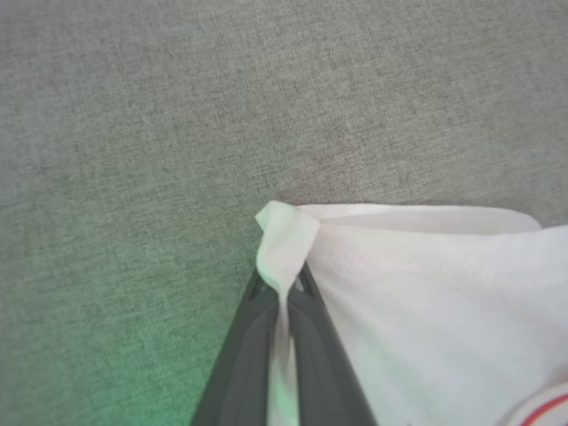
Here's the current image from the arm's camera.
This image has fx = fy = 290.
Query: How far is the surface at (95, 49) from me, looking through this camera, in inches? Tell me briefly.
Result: The distance between the lens and the surface at (95, 49) is 4.0 in.
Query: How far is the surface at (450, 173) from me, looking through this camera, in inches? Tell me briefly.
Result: The distance between the lens and the surface at (450, 173) is 4.5 in.
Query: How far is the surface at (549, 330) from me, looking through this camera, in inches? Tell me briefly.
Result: The distance between the lens and the surface at (549, 330) is 3.9 in.
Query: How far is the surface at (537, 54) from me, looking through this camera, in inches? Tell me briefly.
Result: The distance between the lens and the surface at (537, 54) is 4.7 in.
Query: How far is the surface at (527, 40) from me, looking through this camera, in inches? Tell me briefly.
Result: The distance between the lens and the surface at (527, 40) is 4.6 in.
